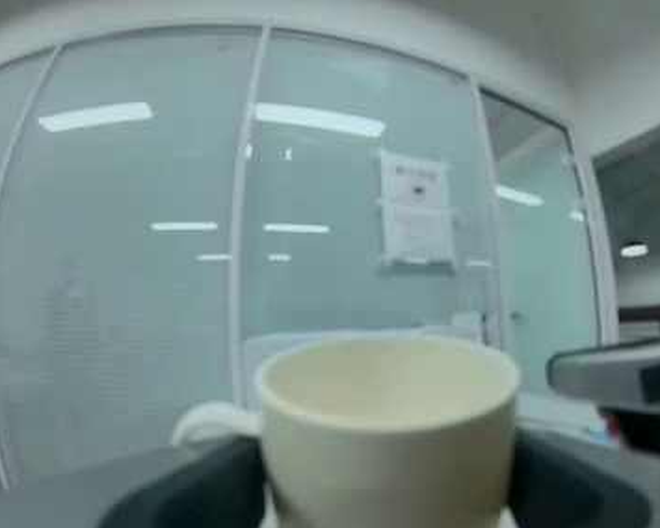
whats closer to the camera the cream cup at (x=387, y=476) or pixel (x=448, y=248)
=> The cream cup at (x=387, y=476) is the nearer one.
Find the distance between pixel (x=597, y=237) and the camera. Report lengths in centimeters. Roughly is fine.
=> 130cm.
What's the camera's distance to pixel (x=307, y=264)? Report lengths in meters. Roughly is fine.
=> 0.95m from the camera.
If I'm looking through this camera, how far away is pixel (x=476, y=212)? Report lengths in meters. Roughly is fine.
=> Its depth is about 1.13m.
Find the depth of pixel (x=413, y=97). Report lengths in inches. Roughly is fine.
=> 47in or so.
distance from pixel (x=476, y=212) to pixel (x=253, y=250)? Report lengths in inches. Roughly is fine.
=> They're about 37in apart.
